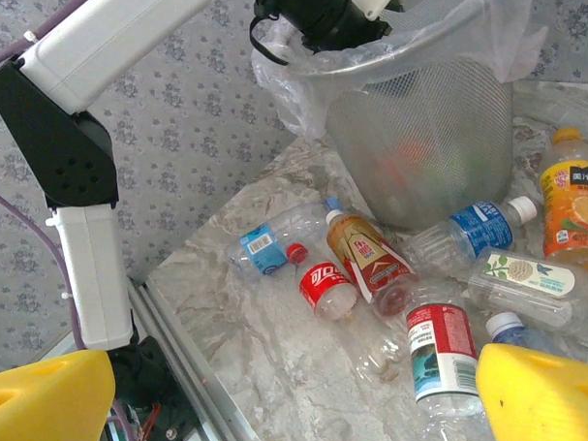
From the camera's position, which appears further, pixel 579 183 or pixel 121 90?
pixel 121 90

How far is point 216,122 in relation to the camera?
0.804m

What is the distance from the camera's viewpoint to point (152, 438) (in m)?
0.493

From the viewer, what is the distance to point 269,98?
85.7 cm

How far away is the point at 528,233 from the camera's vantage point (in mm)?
465

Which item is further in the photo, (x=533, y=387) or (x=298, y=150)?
(x=298, y=150)

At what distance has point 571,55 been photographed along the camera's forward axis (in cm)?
57.8

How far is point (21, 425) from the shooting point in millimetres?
64

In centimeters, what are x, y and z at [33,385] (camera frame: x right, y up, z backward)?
(-5.0, -3.2, -7.1)

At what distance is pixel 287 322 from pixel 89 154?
0.336m

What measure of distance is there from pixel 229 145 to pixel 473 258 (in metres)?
0.573

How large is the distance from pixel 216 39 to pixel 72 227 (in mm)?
535

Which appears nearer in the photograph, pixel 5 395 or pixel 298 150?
pixel 5 395

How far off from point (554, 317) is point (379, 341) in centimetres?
18.4

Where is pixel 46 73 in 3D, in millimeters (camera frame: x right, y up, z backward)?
(-198, 118, -298)

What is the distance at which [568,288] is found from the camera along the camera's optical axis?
34.9cm

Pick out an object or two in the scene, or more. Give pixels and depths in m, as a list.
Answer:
- red-labelled bottle (442, 358): 0.351 m

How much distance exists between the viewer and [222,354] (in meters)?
0.550
